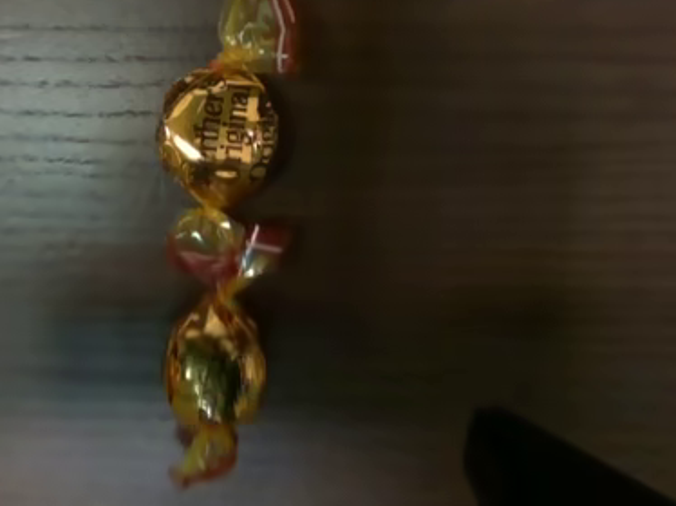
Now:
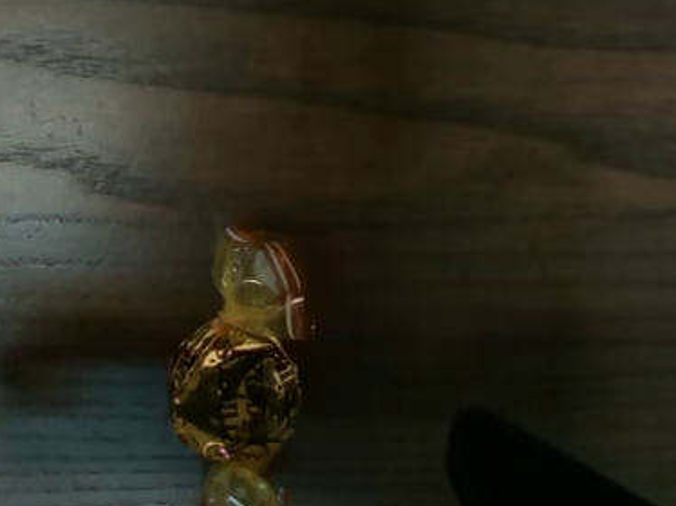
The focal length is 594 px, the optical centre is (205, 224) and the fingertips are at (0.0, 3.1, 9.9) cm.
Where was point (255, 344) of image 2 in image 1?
[245, 82]
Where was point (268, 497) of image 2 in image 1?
[231, 236]
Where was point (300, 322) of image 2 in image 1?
[290, 56]
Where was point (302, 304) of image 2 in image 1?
[294, 40]
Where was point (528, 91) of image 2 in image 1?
out of view
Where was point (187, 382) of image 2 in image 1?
[178, 102]
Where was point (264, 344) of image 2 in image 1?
[254, 83]
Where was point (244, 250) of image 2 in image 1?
out of view
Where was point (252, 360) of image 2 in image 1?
[239, 95]
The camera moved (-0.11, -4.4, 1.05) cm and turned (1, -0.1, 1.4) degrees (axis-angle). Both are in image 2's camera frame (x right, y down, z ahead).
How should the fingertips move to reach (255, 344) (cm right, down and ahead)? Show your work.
Same point in image 1: (245, 82)
Lens distortion: small
With the camera's turn undone = (245, 82) rotated by (-1, 0.1, -1.4) degrees = (243, 92)
Shift in y = 92 - 344 = -252 px
Pixels from centre = 92 - 224 = -132 px
Depth = (focal length * move down - pixels from centre * move ahead) / shift = (594 * (-4.4) - (-132) * 1.05) / (-252) = (-2613.6 - (-138.6)) / (-252) = -2475 / (-252) = 9.8 cm
Right of the camera = (x - centre x) * depth / focal length = (255 - 205) * 9.8 / 594 = 0.8 cm
Down from the camera = (y - centre y) * depth / focal length = (344 - 224) * 9.8 / 594 = 2.0 cm
From the fingertips = (right, down, depth) - fingertips = (0.8, 2.0, 9.8) - (0.0, 3.1, 9.9) = (0.8, -1.1, -0.1) cm
Between the fingers? maybe
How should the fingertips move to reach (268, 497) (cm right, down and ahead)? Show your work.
Same point in image 1: (231, 236)
Lens distortion: small
With the camera's turn undone = (231, 236) rotated by (-1, 0.1, -1.4) degrees = (232, 246)
Shift in y = 246 - 497 = -251 px
Pixels from centre = 246 - 224 = 22 px
Depth = (focal length * move down - pixels from centre * move ahead) / shift = (594 * (-4.4) - 22 * 1.05) / (-251) = (-2613.6 - 23.1) / (-251) = -2636.7 / (-251) = 10.5 cm
Right of the camera = (x - centre x) * depth / focal length = (268 - 205) * 10.5 / 594 = 1.1 cm
Down from the camera = (y - centre y) * depth / focal length = (497 - 224) * 10.5 / 594 = 4.8 cm
From the fingertips = (right, down, depth) - fingertips = (1.1, 4.8, 10.5) - (0.0, 3.1, 9.9) = (1.1, 1.7, 0.6) cm
Between the fingers? no
